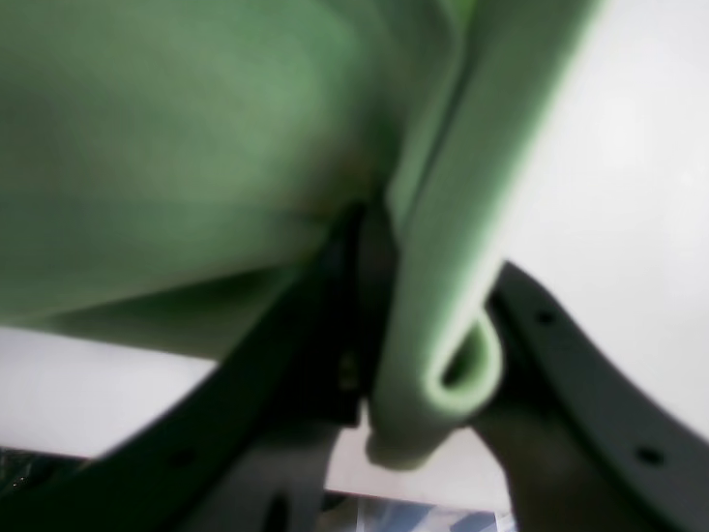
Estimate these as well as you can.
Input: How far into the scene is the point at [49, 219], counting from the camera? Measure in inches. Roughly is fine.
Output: About 5 inches.
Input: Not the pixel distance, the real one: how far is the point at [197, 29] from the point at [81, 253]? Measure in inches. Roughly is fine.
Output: About 2 inches.
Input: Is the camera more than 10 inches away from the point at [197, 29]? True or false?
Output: False.
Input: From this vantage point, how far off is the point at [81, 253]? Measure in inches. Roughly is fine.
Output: About 5 inches.
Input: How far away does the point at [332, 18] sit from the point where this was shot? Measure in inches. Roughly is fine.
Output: About 5 inches.
